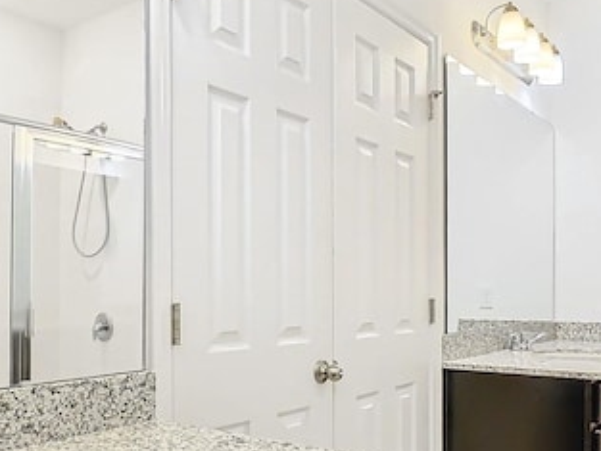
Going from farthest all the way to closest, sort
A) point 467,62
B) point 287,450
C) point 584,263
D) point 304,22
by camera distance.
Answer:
point 584,263 → point 467,62 → point 304,22 → point 287,450

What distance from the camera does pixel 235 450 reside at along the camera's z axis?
1079 millimetres

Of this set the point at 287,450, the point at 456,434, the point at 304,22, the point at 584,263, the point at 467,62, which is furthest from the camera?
the point at 584,263

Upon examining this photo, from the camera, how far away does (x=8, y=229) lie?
1197mm

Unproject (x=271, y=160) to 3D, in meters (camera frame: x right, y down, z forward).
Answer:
(-0.07, -0.15, 1.72)

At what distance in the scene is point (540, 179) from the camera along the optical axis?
3520mm

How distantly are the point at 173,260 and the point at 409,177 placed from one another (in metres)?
1.11

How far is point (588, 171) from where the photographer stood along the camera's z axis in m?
3.56

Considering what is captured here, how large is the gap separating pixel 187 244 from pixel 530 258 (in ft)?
7.54

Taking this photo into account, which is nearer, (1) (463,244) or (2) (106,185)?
(2) (106,185)

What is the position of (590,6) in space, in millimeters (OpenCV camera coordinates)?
(1465, -1088, 3662)

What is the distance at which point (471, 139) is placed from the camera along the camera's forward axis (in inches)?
110

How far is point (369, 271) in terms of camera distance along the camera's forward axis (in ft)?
6.78

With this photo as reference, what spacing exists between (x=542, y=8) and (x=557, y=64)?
56cm

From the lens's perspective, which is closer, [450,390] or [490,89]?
[450,390]

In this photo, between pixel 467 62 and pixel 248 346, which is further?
pixel 467 62

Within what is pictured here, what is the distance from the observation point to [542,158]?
356cm

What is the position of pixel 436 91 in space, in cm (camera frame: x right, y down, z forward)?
(48, -46, 250)

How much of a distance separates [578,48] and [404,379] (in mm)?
2297

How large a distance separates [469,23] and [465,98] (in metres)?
0.32

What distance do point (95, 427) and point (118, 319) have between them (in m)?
0.22

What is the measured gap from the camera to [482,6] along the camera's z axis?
2.99 metres

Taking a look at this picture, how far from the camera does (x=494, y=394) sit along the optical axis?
232cm
